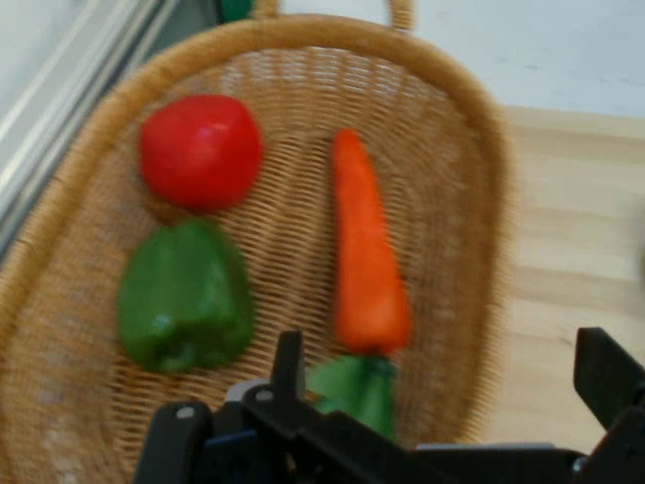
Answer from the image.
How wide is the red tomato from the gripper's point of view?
7.5 centimetres
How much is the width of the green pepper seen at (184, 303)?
7.1 centimetres
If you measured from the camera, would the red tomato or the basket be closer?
the red tomato
